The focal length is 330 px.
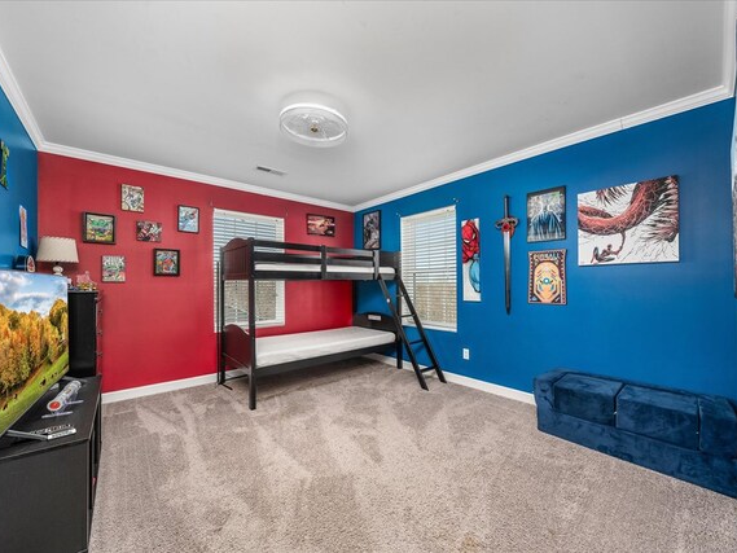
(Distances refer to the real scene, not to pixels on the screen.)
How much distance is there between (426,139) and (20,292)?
279cm

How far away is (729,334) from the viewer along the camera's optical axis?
82.3 inches

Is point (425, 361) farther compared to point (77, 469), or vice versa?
point (425, 361)

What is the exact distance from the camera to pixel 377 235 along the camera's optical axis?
489 cm

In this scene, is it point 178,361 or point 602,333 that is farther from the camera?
point 178,361

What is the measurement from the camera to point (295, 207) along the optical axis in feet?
15.3

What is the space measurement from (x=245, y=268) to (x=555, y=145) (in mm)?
3091

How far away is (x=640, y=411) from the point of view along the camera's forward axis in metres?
2.05

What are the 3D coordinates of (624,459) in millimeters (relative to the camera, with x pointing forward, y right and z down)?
(2114, 1688, 1198)

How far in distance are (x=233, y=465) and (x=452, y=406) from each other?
1.89 metres

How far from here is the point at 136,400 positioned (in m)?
3.39

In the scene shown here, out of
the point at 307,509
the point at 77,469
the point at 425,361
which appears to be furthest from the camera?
the point at 425,361

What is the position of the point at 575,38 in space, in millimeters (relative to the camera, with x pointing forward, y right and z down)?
(1694, 1087, -1247)

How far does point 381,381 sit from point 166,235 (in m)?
2.88

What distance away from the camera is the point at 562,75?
201 centimetres

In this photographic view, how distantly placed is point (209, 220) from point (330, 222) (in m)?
1.69

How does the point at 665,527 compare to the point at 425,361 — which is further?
the point at 425,361

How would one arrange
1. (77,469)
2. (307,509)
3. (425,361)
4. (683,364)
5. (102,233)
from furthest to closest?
(425,361), (102,233), (683,364), (307,509), (77,469)

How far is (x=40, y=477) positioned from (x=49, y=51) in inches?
83.7

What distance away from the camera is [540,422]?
2.53 metres

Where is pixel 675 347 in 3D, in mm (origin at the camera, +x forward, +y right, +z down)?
(2291, 2204, 509)

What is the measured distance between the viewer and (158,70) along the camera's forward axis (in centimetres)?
202

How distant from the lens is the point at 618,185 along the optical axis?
255cm
